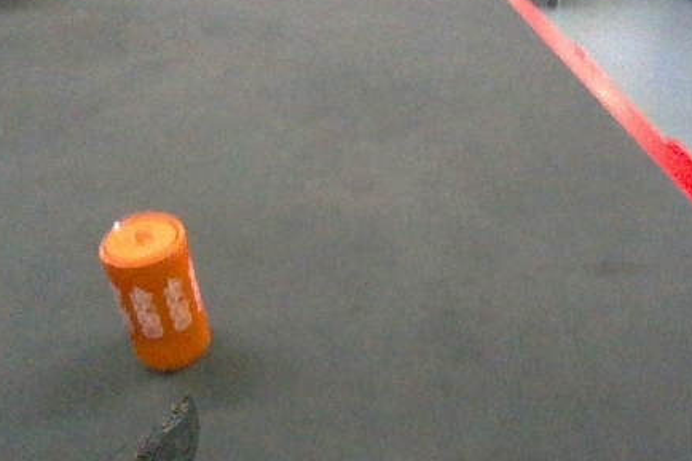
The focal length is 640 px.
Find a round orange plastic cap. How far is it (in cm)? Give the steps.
Location: (145, 238)
Edge pixels: (104, 240), (184, 240)
Size in pixels = 184 - 104 = 80 px
Physical size ≈ 4.2 cm
Depth = focal length * physical size / size in pixels = 640 * 4.2 / 80 = 33.6 cm
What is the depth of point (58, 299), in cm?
42.0
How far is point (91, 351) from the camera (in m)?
0.382
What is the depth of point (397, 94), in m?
0.704
